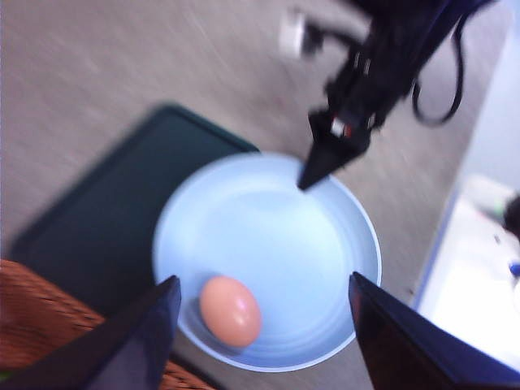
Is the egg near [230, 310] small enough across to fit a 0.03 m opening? No
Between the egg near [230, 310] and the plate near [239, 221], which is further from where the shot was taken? plate
